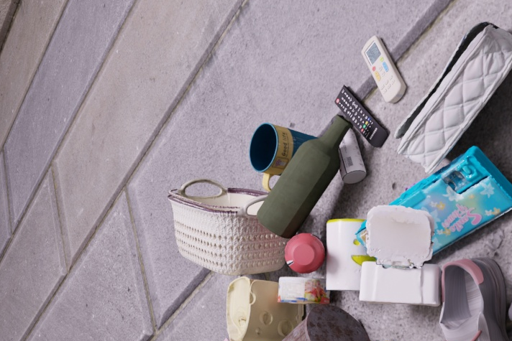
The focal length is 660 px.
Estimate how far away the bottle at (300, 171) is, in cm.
103.6
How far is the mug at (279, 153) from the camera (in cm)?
113.3
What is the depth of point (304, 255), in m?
1.00
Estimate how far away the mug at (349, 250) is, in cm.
100.6
